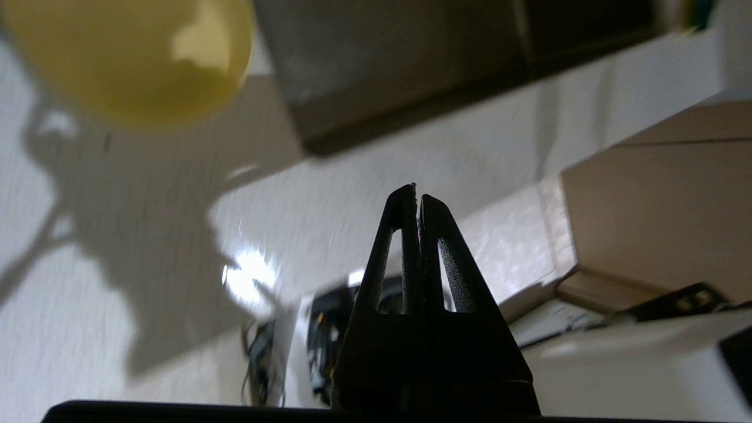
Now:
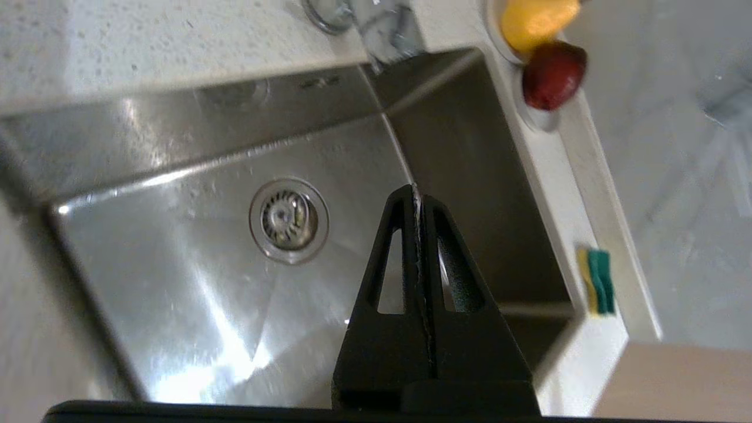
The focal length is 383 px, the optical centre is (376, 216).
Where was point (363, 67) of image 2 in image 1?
out of view
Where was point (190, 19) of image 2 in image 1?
out of view
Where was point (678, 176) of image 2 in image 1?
out of view
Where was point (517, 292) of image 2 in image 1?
[564, 39]
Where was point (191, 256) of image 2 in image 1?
out of view
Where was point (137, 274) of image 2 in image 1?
out of view
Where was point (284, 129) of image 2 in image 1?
out of view
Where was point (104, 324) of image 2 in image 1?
out of view
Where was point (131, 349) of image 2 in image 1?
out of view
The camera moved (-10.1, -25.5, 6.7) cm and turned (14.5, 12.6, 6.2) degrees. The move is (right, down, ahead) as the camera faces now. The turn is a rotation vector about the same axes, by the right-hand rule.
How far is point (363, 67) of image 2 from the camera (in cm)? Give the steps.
In image 1: out of view, so can't triangulate
Depth by eye ≈ 39.3 cm
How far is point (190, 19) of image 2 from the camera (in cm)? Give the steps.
In image 1: out of view, so can't triangulate
Depth by eye ≈ 25.8 cm
